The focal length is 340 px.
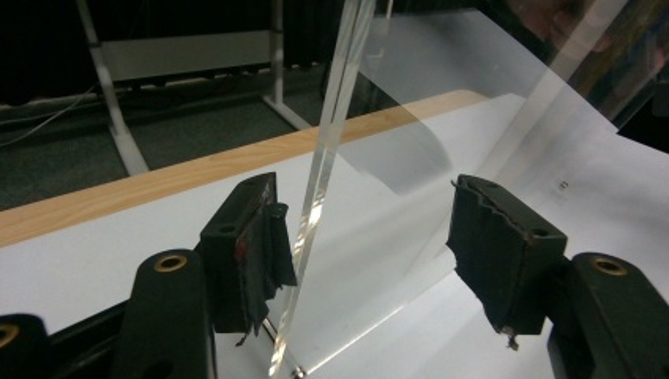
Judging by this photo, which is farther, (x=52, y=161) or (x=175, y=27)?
(x=175, y=27)

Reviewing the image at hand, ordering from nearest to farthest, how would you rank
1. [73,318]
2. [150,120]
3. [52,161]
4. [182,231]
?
[73,318], [182,231], [52,161], [150,120]

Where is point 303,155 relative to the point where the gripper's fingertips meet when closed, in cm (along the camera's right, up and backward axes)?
(-4.2, 3.7, -24.3)

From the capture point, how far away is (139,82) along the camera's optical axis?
5.887 ft

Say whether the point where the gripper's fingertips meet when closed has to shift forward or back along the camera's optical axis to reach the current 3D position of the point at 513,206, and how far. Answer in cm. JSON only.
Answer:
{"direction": "back", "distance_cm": 2.5}

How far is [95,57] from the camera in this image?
1.269 meters

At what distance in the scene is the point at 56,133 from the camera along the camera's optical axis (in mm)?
1459

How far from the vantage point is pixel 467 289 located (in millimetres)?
237

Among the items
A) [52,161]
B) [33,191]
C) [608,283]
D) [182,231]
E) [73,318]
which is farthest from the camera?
[52,161]

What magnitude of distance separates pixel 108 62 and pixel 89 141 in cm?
34.0

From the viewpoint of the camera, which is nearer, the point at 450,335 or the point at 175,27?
the point at 450,335

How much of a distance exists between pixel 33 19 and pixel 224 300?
1967 millimetres

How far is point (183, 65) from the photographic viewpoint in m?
1.557

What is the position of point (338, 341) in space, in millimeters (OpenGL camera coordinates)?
(2, -87, -196)

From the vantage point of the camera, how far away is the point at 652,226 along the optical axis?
0.320 metres

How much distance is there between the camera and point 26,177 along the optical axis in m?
1.224

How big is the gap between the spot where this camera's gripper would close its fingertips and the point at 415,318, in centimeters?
13.6

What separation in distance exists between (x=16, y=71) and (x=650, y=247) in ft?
6.935

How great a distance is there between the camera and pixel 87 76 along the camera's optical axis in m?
1.619

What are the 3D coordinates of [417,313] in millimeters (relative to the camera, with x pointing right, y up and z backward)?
(53, -79, -218)

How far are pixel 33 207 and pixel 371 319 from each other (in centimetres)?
28.4

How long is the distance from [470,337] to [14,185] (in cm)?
154.8

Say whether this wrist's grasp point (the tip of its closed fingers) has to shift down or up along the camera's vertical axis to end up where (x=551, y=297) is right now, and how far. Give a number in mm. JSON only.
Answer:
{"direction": "down", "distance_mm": 21}

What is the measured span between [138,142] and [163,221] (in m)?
1.430

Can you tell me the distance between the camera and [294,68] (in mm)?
2436

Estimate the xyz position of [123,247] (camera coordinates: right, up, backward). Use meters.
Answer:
(-0.146, -0.040, -0.236)

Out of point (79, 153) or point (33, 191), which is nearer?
point (33, 191)
